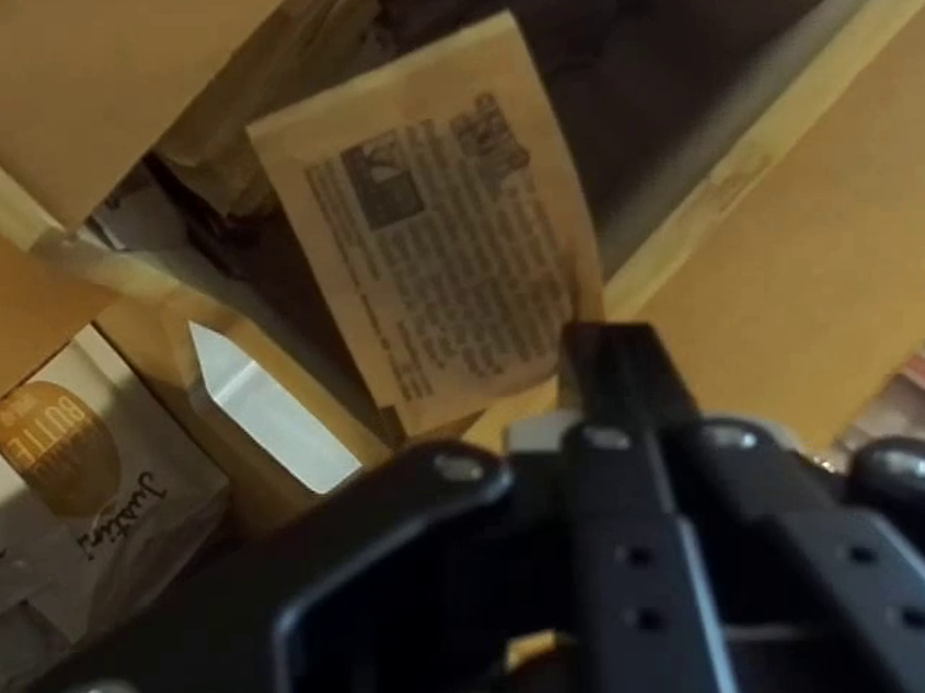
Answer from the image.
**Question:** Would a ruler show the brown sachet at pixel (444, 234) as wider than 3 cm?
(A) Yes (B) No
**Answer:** (A) Yes

